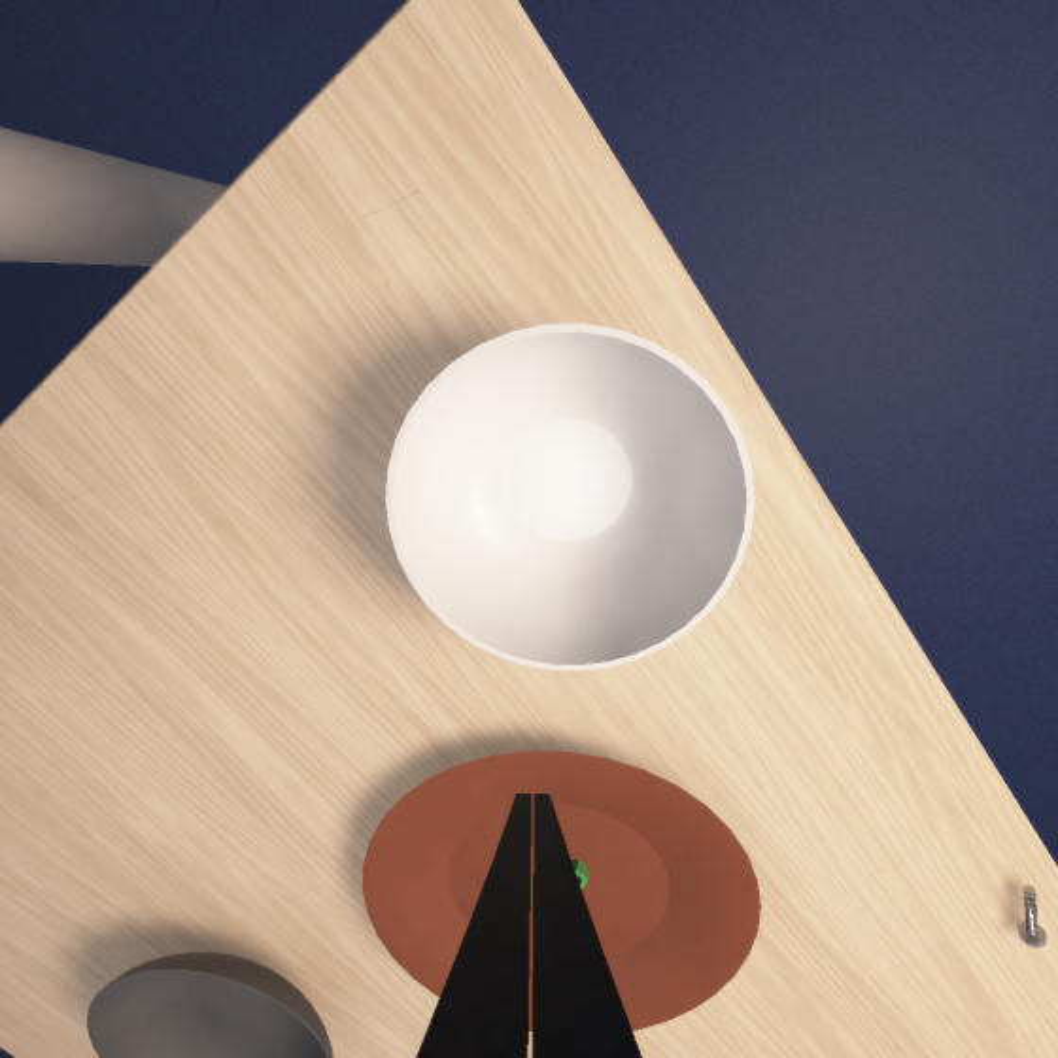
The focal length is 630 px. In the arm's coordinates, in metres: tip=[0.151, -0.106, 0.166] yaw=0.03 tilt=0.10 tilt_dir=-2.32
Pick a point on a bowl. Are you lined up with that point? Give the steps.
Bowl: at (569, 497)
Going straight down, the gripper lands at: (565, 499)
Gap right in the image ~ 0.001 m
Gap up in the image ~ 0.002 m
Image right, in the arm's axes = (cos(yaw), sin(yaw)) = (cos(0.03), sin(0.03)) = (1.000, 0.030)
Image up, in the arm's axes = (-sin(yaw), cos(yaw)) = (-0.030, 1.000)
Move = gap right * image right + gap up * image up = 0.001 * (1.000, 0.030) + 0.002 * (-0.030, 1.000) = (0.001, 0.002) m
New position = tip + move = (0.151, -0.106) + (0.001, 0.002) = (0.152, -0.104) m
Length of the move = sqrt(0.001**2 + 0.002**2) = 0.002 m
Lined up (within 0.02 m)? 0.002 < 0.02, so yes
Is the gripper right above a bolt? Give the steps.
Bolt: at (1030, 926)
Going straight down, the gripper lands at: (565, 499)
Gap right in the image ~ 0.288 m
Gap up in the image ~ -0.262 m
Image right, in the arm's axes = (cos(yaw), sin(yaw)) = (cos(0.03), sin(0.03)) = (1.000, 0.030)
Image up, in the arm's axes = (-sin(yaw), cos(yaw)) = (-0.030, 1.000)
Move = gap right * image right + gap up * image up = 0.288 * (1.000, 0.030) + (-0.262) * (-0.030, 1.000) = (0.296, -0.253) m
New position = tip + move = (0.151, -0.106) + (0.296, -0.253) = (0.447, -0.359) m
Length of the move = sqrt(0.296**2 + (-0.253)**2) = 0.389 m
Lined up (within 0.02 m)? 0.389 >= 0.02, so no
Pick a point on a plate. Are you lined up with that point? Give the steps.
Plate: at (630, 847)
Going straight down, the gripper lands at: (565, 499)
Gap right in the image ~ 0.045 m
Gap up in the image ~ -0.227 m
Image right, in the arm's axes = (cos(yaw), sin(yaw)) = (cos(0.03), sin(0.03)) = (1.000, 0.030)
Image up, in the arm's axes = (-sin(yaw), cos(yaw)) = (-0.030, 1.000)
Move = gap right * image right + gap up * image up = 0.045 * (1.000, 0.030) + (-0.227) * (-0.030, 1.000) = (0.052, -0.226) m
New position = tip + move = (0.151, -0.106) + (0.052, -0.226) = (0.203, -0.332) m
Length of the move = sqrt(0.052**2 + (-0.226)**2) = 0.232 m
Lined up (within 0.02 m)? 0.232 >= 0.02, so no
